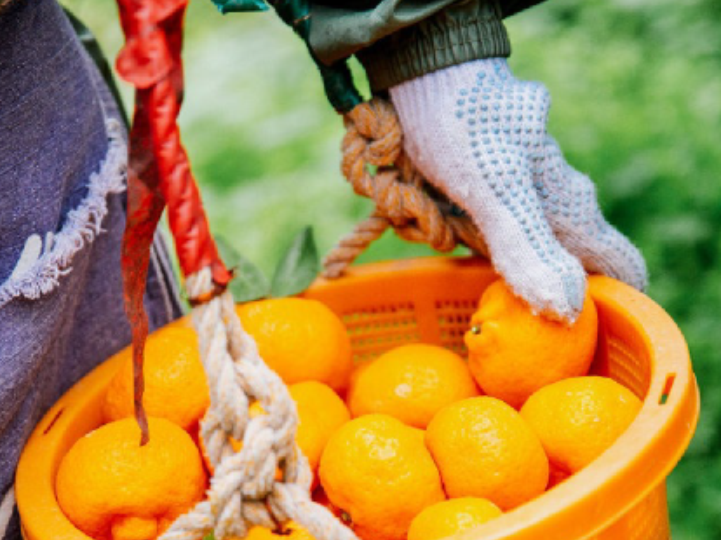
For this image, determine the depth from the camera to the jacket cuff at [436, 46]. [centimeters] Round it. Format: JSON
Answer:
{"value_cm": 99}
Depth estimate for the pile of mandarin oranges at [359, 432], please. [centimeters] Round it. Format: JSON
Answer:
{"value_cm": 93}
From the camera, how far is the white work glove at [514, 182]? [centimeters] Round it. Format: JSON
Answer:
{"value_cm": 98}
